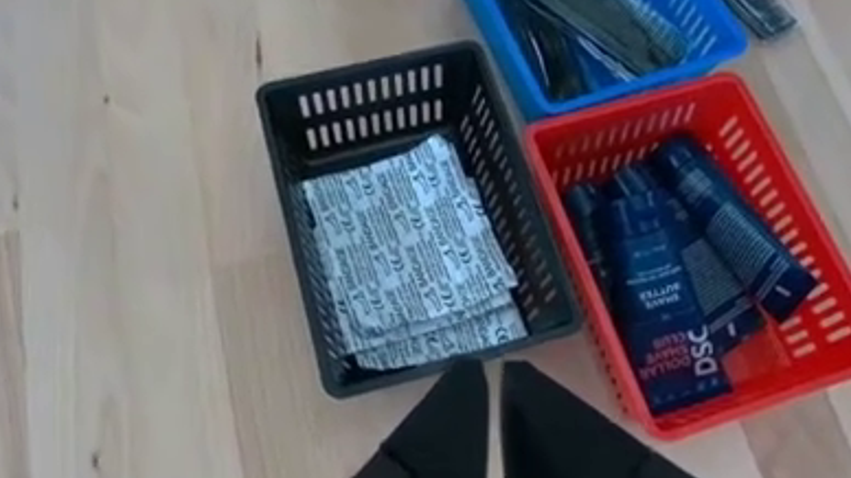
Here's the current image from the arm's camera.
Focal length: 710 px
<question>In the photo, compared with the black basket near (354,112), is the red basket near (817,349) down or up?</question>
<answer>down</answer>
<question>To bring the black basket near (354,112) to the red basket near (817,349), is the motion to the right or to the left in the image?</question>
<answer>right</answer>
